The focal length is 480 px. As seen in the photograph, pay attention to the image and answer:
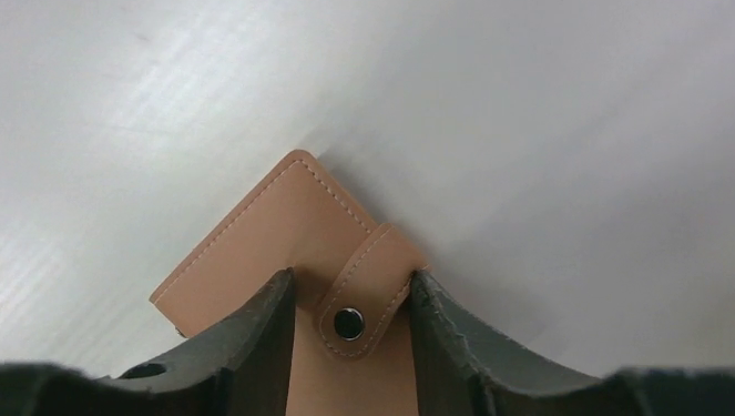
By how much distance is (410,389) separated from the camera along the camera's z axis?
0.507 feet

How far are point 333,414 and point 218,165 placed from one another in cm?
9.2

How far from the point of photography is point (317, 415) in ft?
0.516

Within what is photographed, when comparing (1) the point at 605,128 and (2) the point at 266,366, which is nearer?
(2) the point at 266,366

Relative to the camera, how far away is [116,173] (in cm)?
16.7

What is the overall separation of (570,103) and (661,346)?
0.288ft

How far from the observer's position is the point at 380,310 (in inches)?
5.58

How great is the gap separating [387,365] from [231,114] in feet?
0.319

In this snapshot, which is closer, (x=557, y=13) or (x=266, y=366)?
(x=266, y=366)

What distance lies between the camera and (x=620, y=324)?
161 millimetres

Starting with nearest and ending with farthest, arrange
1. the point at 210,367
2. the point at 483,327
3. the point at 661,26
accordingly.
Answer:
the point at 210,367 < the point at 483,327 < the point at 661,26

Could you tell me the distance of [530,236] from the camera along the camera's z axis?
6.24 inches

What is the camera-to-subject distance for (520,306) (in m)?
0.163

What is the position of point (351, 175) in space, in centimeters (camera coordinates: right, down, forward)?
(-0.5, -1.1, 16.0)

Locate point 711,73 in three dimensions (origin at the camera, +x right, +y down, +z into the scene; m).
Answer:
(0.102, -0.040, 0.145)

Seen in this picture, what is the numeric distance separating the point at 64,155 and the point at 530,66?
0.528 feet

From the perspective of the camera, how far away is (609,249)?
157 millimetres

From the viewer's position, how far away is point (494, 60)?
14.9cm

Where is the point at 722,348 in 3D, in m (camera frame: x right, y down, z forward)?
(0.118, 0.047, 0.160)

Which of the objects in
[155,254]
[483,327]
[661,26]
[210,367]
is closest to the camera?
[210,367]

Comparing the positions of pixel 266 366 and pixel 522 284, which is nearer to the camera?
pixel 266 366

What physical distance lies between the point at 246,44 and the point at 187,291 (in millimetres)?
82
